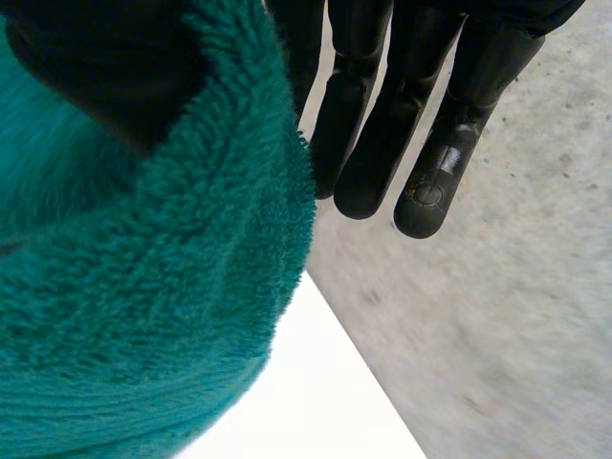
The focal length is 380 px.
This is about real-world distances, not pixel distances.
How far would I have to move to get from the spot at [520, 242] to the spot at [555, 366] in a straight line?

0.169 m

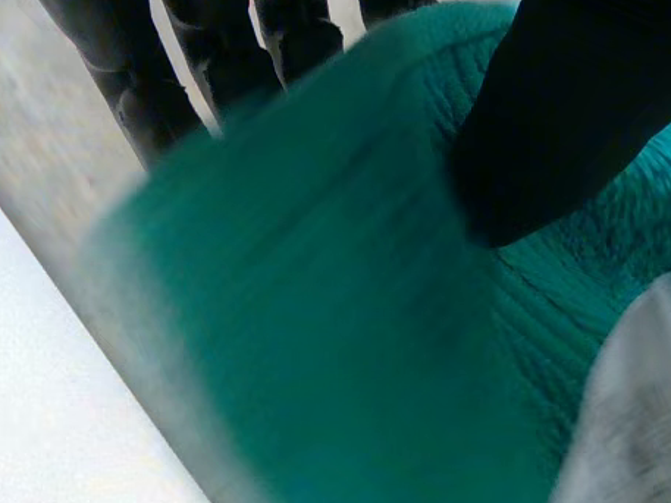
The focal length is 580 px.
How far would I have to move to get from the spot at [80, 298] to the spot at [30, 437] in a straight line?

0.212 m

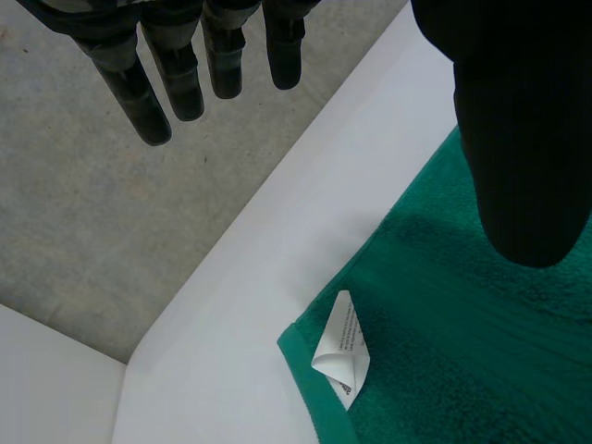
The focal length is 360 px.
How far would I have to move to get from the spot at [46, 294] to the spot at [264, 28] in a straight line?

0.541 m

